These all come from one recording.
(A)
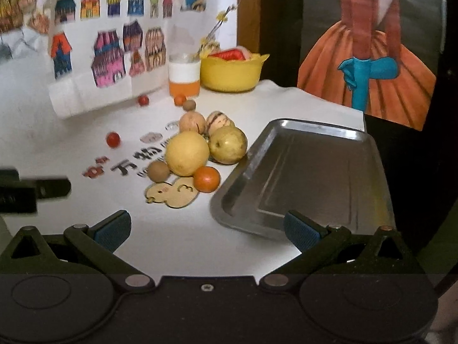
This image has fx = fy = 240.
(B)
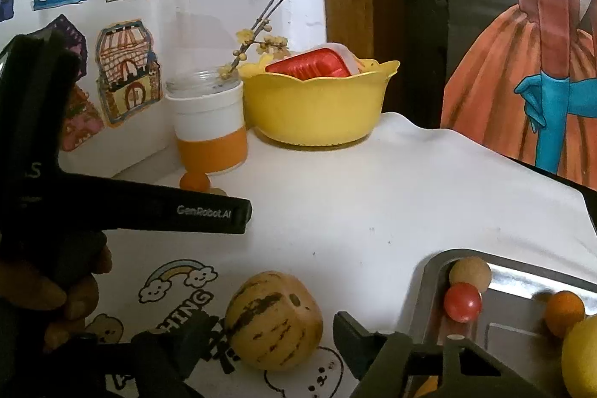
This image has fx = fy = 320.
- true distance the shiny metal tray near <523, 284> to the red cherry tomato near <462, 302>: 7 centimetres
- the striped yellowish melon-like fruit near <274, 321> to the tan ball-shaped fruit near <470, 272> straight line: 13 centimetres
